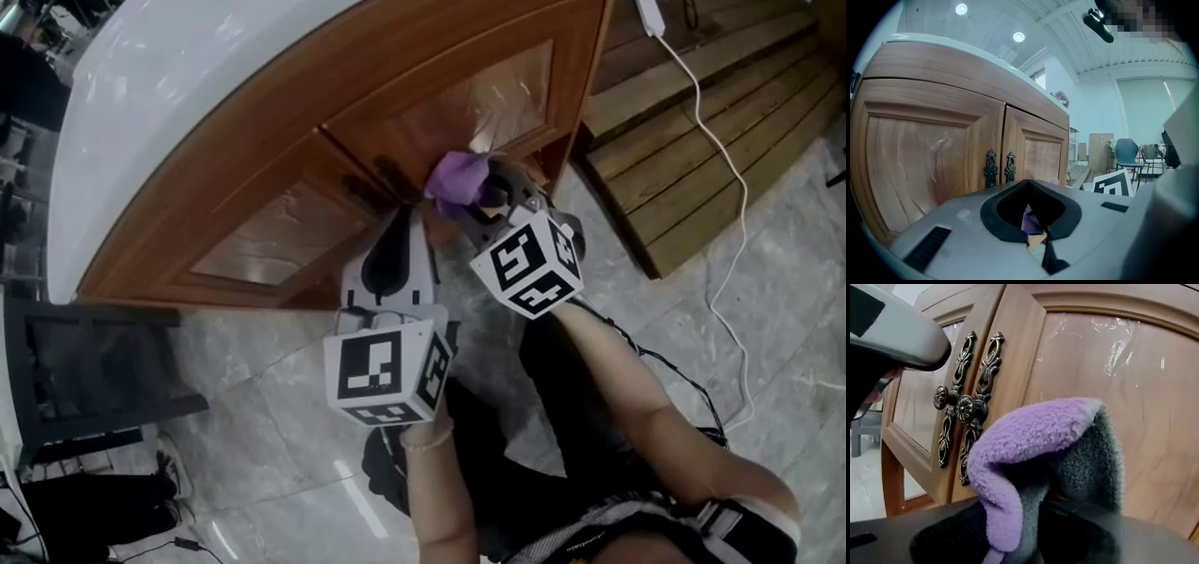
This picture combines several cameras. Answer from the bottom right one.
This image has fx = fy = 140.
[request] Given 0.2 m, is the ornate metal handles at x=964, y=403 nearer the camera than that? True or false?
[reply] True
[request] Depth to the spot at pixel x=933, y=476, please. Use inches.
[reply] 5.6 in
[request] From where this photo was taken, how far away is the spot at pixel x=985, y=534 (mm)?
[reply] 70 mm
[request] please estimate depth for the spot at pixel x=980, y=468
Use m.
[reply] 0.067 m
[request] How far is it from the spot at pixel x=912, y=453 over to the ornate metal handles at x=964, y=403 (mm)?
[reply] 147 mm
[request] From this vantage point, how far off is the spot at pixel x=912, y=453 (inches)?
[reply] 6.8 in
